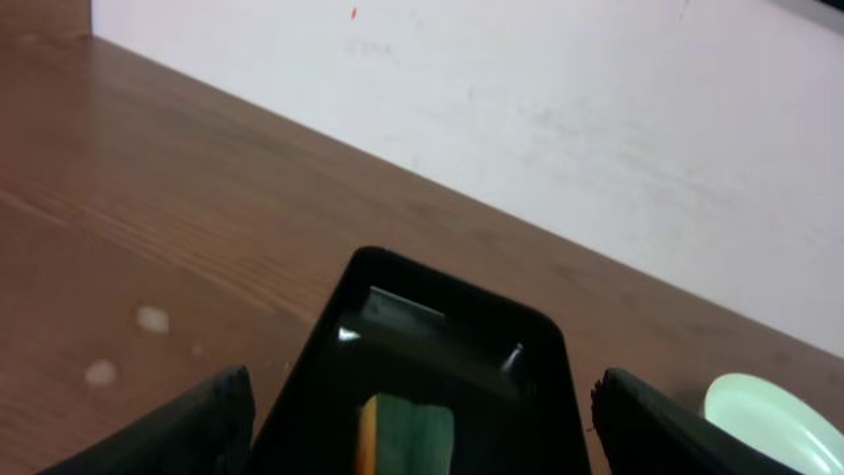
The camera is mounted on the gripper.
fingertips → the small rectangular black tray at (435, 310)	27.9 centimeters
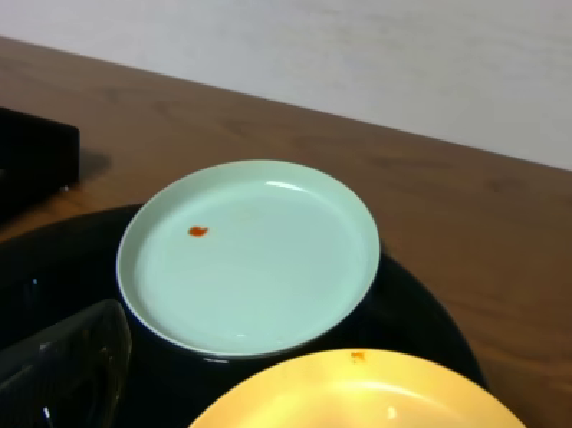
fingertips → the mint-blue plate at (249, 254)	27.0 centimeters
